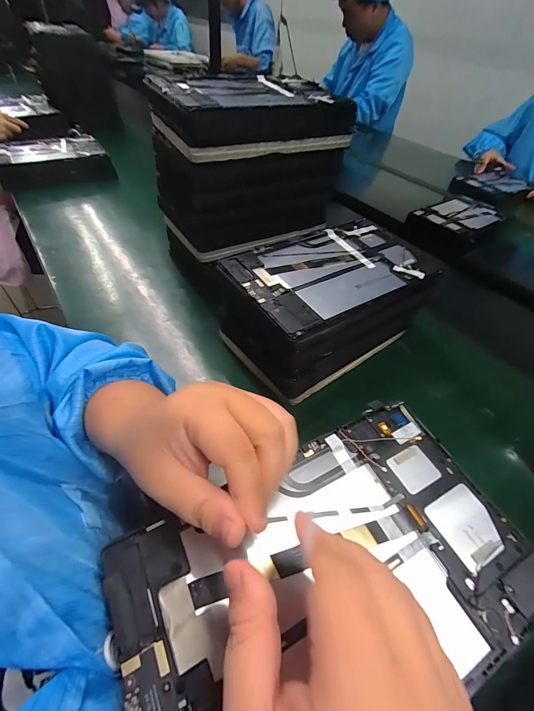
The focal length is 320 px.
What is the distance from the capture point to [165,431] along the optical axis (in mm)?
167

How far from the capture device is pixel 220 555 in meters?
0.191

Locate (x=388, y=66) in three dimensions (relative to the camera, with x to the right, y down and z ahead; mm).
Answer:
(566, -1345, 1489)

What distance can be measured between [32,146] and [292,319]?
0.939 meters

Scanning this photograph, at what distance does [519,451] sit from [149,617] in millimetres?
395

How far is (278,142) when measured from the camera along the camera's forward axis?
1.371ft

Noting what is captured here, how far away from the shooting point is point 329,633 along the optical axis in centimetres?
9.9

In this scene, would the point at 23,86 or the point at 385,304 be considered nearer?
the point at 385,304

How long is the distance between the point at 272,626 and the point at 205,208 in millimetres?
454

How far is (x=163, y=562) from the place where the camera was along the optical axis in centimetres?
18.7

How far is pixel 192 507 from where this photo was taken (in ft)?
0.505

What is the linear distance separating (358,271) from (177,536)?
332 mm

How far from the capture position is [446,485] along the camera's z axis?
230 millimetres

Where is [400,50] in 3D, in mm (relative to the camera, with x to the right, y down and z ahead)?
(603, -1375, 1442)

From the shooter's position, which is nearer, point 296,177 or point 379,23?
point 296,177

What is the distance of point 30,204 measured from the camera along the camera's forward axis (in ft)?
2.366

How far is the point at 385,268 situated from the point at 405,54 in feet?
5.611

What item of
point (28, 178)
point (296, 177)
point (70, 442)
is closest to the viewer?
point (70, 442)

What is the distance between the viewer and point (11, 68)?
6.215ft

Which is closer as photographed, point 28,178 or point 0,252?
point 28,178

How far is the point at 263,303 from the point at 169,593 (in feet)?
0.800

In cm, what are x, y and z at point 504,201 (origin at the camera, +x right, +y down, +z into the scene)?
(72.8, -47.4, 98.2)

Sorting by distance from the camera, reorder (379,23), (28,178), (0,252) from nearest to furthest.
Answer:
(28,178) < (0,252) < (379,23)
